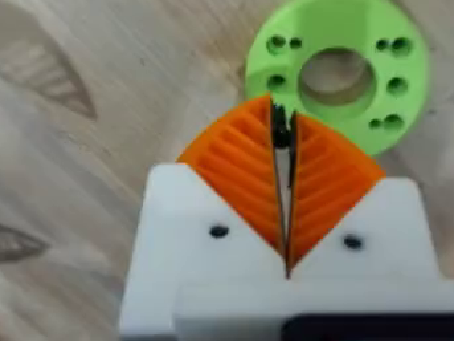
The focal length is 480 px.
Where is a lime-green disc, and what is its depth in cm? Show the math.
Location: (338, 17)
Edge pixels: (265, 23), (425, 99)
Size in pixels = √((425 - 265)² + (99 - 23)²) = 177 px
True size ≈ 8.5 cm
Depth = focal length · true size / size in pixels = 480 · 8.5 / 177 = 23.1 cm
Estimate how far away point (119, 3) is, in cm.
24.2
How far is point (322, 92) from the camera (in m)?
0.25
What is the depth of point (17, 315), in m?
0.33
